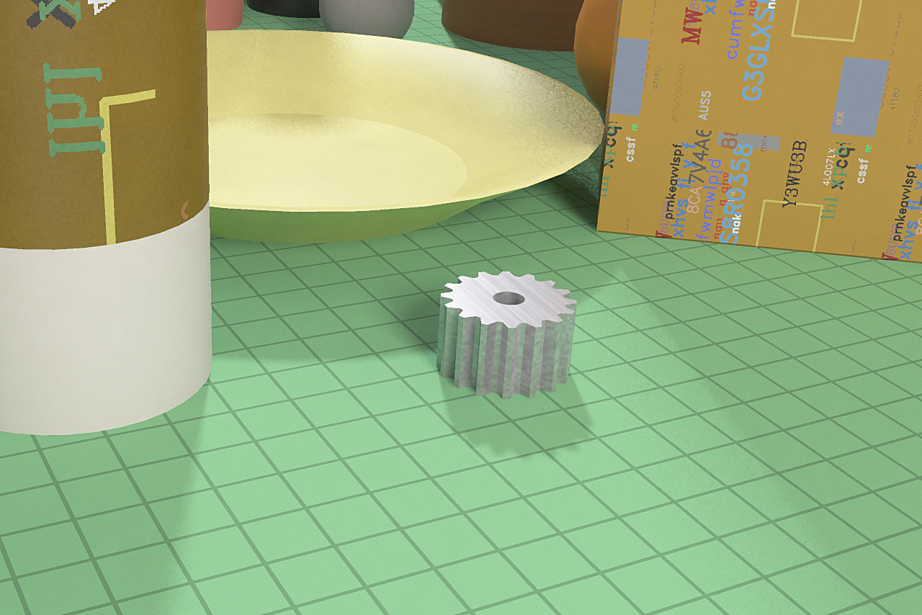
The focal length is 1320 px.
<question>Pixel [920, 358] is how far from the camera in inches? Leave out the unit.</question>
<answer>12.6</answer>
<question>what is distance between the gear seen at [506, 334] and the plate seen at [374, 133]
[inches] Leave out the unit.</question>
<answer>7.0</answer>
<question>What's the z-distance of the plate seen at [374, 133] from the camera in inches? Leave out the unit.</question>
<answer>17.4</answer>
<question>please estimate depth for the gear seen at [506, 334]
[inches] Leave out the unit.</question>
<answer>11.1</answer>
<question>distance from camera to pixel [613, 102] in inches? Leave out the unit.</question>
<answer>14.4</answer>
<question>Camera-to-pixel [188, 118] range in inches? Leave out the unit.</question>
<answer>10.1</answer>
